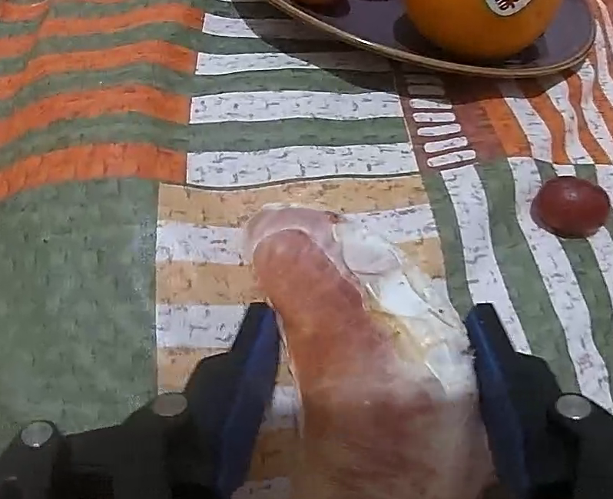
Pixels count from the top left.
<question>Please report the distance between the lens and the patterned worktop near (67, 162). (Unit: mm) Answer in a sentence.</question>
<answer>Looking through the camera, the patterned worktop near (67, 162) is about 143mm away.</answer>
<question>From where this photo was taken, how far away is the point at (390, 117)? (Unit: mm) Answer in a sentence.</question>
<answer>In this image, the depth of the point at (390, 117) is roughly 161mm.</answer>
<question>Give me the range from the camera to the point at (289, 251). (Unit: mm) Answer in a sentence.</question>
<answer>The point at (289, 251) appears at a camera distance of 120mm.</answer>
<question>Which is farther away in this picture, the point at (598, 449) or the point at (505, 194)? Answer in a sentence.</question>
<answer>Of the point at (598, 449) and the point at (505, 194), the one farther from the camera is the point at (505, 194).</answer>
<question>How far away from the viewer does the point at (446, 281) sit? (Unit: mm) Answer in a sentence.</question>
<answer>The camera sees the point at (446, 281) at a depth of 132mm.</answer>
<question>Please determine whether the point at (530, 407) is closer to the camera than the point at (217, 312). (Y/N)</question>
<answer>Y</answer>
